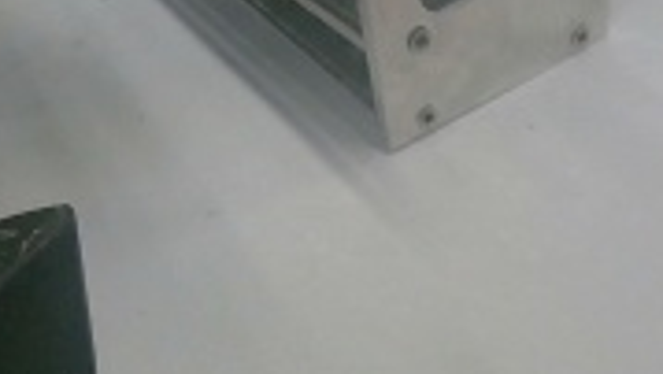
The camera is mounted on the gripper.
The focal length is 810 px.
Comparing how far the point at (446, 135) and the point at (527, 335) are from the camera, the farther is the point at (446, 135).
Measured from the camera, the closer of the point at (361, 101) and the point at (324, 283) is the point at (324, 283).
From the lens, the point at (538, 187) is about 25.5 cm away.
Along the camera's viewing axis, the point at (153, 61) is 35.6 cm out.
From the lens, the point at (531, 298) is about 22.4 cm away.
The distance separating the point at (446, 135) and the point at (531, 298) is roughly 7.9 cm.
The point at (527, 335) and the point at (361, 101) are 12.3 cm apart.
